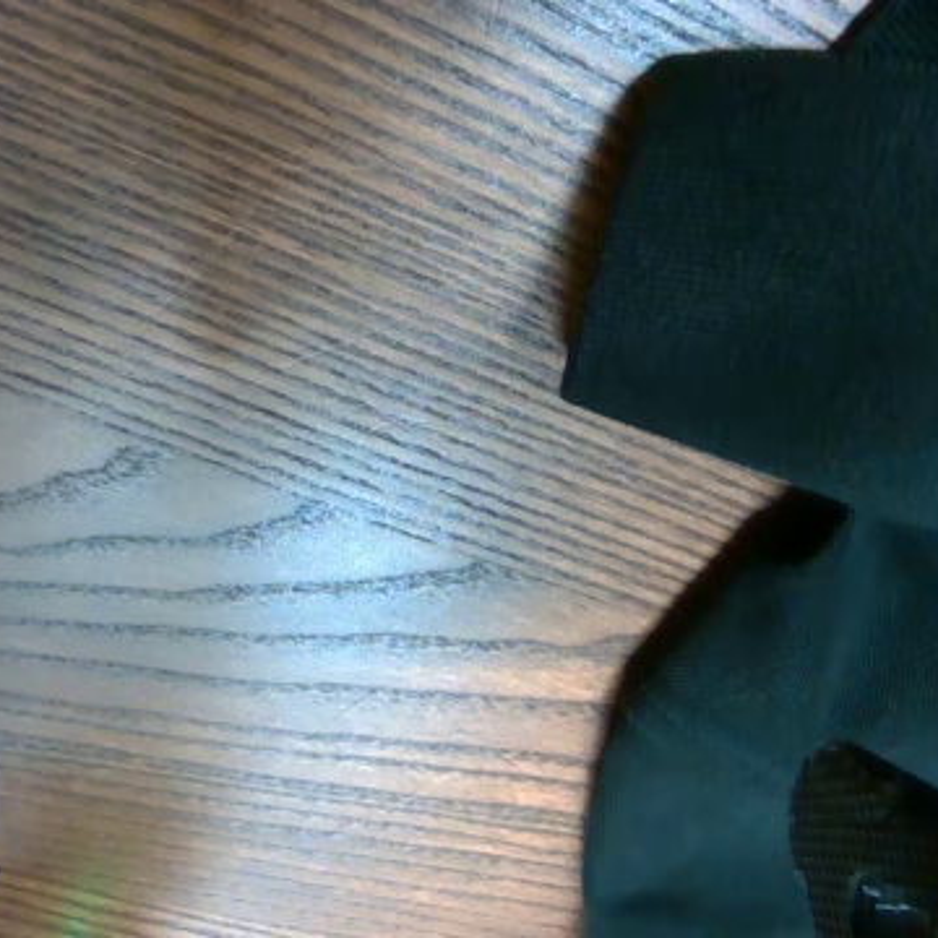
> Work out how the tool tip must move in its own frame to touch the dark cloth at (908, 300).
0.068 m to the right, 0.043 m up and 0.040 m forward
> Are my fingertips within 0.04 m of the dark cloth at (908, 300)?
No
